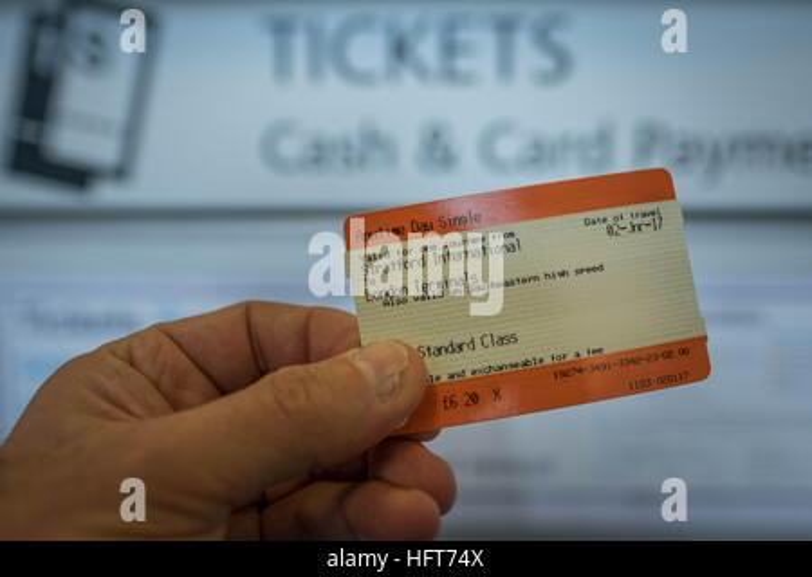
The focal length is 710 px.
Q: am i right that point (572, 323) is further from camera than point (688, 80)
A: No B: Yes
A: A
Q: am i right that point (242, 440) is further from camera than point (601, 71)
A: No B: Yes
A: A
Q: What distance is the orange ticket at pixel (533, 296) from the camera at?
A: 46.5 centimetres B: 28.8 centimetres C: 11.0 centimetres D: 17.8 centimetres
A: D
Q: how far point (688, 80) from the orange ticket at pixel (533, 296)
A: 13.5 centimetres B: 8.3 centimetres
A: A
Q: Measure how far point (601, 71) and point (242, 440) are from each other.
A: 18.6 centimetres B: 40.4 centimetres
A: A
